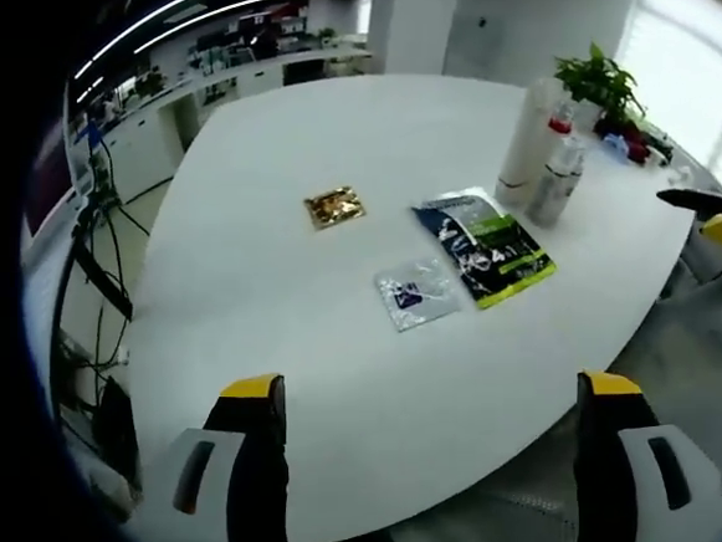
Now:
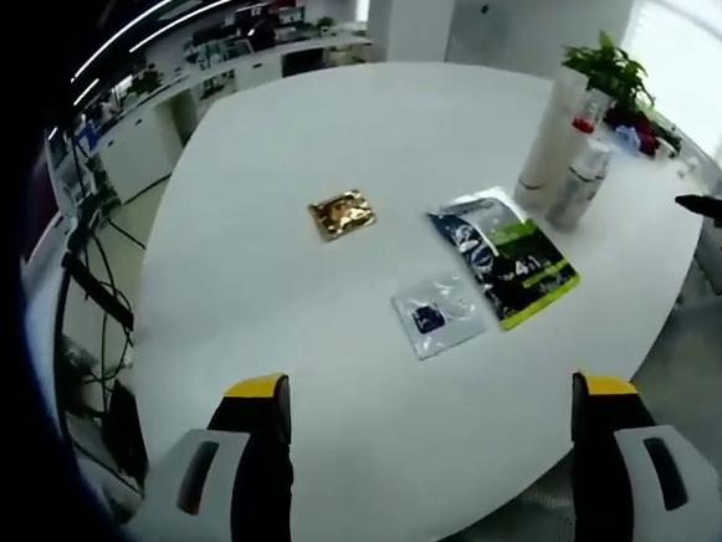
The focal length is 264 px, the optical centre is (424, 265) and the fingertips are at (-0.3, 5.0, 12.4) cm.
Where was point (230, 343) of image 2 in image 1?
[225, 323]
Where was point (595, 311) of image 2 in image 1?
[573, 298]
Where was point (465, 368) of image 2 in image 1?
[441, 342]
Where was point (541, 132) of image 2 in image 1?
[517, 133]
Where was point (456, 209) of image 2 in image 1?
[439, 204]
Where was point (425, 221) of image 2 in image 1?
[409, 214]
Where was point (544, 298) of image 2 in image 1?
[520, 283]
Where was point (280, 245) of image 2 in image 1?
[276, 233]
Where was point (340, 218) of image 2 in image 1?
[333, 211]
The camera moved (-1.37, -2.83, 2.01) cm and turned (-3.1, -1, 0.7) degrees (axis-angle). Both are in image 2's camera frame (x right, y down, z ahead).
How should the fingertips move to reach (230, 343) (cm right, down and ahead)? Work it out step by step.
Same point in image 1: (225, 323)
Lens distortion: too large to triangulate
Depth by eye ≈ 17.5 cm
Right of the camera ≈ -16.8 cm
Down from the camera ≈ 6.8 cm
From the fingertips = (right, down, depth) - fingertips = (-16.8, 6.8, 17.5) - (-0.3, 5.0, 12.4) = (-16.5, 1.8, 5.1) cm
Between the fingers? no
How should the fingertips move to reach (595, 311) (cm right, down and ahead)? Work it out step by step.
Same point in image 1: (573, 298)
Lens distortion: too large to triangulate
Depth by eye ≈ 23.7 cm
Right of the camera ≈ 18.5 cm
Down from the camera ≈ 4.9 cm
From the fingertips = (right, down, depth) - fingertips = (18.5, 4.9, 23.7) - (-0.3, 5.0, 12.4) = (18.8, -0.1, 11.3) cm
Between the fingers? no
